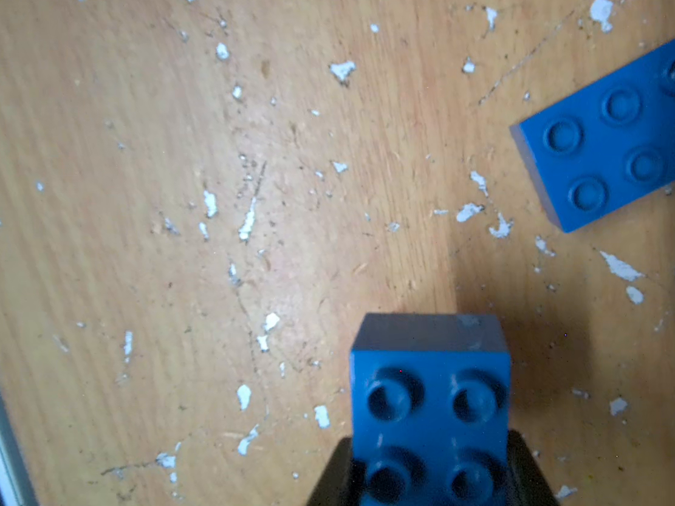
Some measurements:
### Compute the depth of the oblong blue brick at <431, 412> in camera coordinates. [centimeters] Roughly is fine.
about 8 centimeters

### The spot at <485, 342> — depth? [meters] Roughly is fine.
about 0.08 meters

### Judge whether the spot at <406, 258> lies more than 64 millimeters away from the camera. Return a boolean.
true

